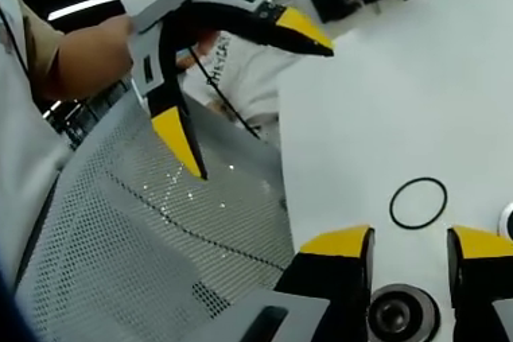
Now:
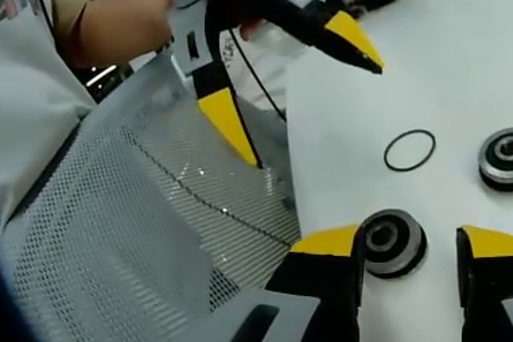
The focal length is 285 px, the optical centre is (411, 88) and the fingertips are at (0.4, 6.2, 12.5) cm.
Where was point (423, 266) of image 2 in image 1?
[436, 339]
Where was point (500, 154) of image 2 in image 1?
out of view
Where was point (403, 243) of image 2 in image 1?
[416, 324]
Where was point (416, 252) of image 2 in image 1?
[430, 332]
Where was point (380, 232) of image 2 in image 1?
[390, 312]
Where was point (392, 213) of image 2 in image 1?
[401, 289]
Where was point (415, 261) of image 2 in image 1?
[429, 339]
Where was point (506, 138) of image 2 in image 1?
out of view
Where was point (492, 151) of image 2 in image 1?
out of view
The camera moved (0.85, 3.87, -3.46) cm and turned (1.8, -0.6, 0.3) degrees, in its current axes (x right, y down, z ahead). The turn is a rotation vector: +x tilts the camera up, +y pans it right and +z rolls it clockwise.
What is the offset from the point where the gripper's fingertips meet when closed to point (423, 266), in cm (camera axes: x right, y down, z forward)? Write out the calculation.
In image 1: (436, 339)
Lens distortion: too large to triangulate
Depth ≈ 13.9 cm
Right of the camera ≈ 0.7 cm
Down from the camera ≈ 10.1 cm
From the fingertips = (right, down, depth) − fingertips = (0.7, 10.1, 13.9) − (0.4, 6.2, 12.5) = (0.3, 3.9, 1.4) cm
Between the fingers? no
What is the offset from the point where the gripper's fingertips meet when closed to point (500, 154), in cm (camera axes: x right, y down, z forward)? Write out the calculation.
In image 1: out of view, so can't triangulate
Depth ≈ 16.3 cm
Right of the camera ≈ 5.4 cm
Down from the camera ≈ 3.9 cm
From the fingertips = (right, down, depth) − fingertips = (5.4, 3.9, 16.3) − (0.4, 6.2, 12.5) = (5.0, -2.3, 3.8) cm
Between the fingers? no
